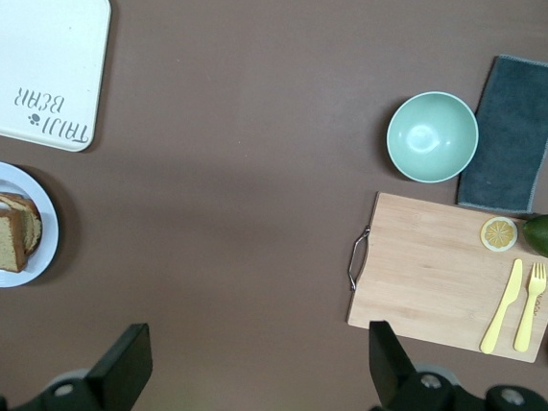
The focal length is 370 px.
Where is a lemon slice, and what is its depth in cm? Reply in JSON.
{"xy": [499, 231], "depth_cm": 59.9}
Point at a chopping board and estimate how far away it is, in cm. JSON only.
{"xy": [429, 279], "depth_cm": 61.9}
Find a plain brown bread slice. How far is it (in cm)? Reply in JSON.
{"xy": [0, 249], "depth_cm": 59.3}
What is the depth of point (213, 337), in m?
0.666
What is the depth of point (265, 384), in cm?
67.4
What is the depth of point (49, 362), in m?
0.690
